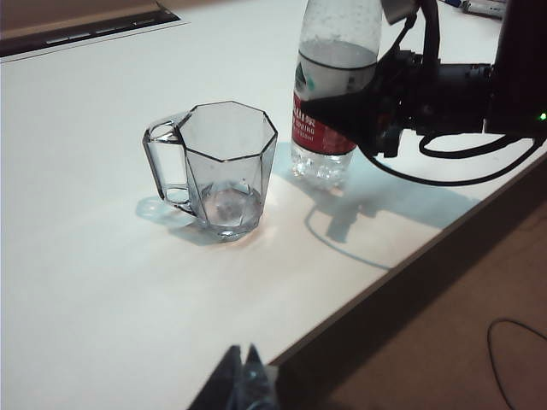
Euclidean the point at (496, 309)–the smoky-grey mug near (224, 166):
1.222 m
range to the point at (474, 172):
0.464 m
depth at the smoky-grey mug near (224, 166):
0.293 m
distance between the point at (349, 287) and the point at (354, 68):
0.187 m
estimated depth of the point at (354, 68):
0.325 m
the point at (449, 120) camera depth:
0.320 m
